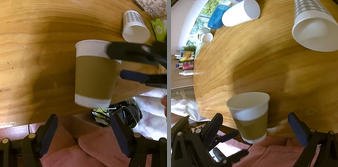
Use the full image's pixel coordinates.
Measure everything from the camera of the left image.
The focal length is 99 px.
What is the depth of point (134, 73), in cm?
16.4
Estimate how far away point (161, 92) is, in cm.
50.7
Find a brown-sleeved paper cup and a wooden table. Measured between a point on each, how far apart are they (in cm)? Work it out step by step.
Brown-sleeved paper cup: at (94, 75), depth ≈ 10.7 cm
Wooden table: at (19, 55), depth ≈ 11.6 cm
Difference across the image ≈ 11.1 cm
Depth difference = 11.6 - 10.7 = 0.9 cm
Straight-line distance = √(difference across the image² + depth difference²) = √(11.1² + 0.9²) = 11.1 cm
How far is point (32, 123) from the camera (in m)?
0.13
